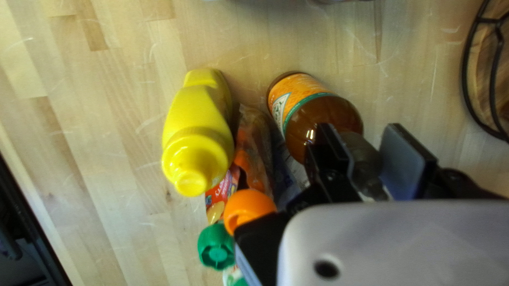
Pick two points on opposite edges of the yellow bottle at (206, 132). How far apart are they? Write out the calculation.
Actual size ~ 4.4 cm
Edges: (163, 132), (231, 132)
Size in the image = 231 - 163 = 68 px
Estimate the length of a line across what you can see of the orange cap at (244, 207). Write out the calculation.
Actual size ~ 2.9 cm
Edges: (224, 219), (266, 195)
Size in the image = sqrt((266 - 224)**2 + (219 - 195)**2) = 48 px
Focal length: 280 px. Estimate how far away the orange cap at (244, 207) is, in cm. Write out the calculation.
Depth = focal length * actual size / size in the image = 280 * 2.9 / 48 = 16.9 cm
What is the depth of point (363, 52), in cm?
28.3
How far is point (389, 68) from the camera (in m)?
0.292
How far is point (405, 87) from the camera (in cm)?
30.2
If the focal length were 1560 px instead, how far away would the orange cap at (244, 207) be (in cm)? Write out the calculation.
Depth = focal length * actual size / size in the image = 1560 * 2.9 / 48 = 94.2 cm
